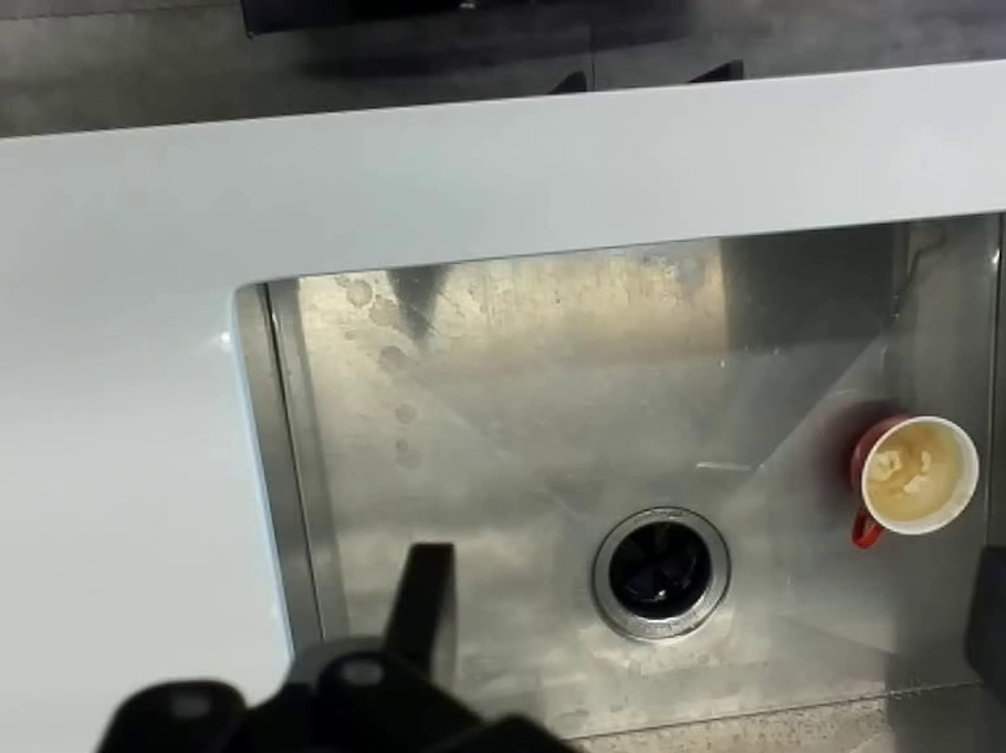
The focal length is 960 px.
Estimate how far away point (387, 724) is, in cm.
10.6
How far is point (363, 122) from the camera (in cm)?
52.7
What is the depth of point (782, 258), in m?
0.657
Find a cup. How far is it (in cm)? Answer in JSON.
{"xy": [916, 476], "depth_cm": 71.4}
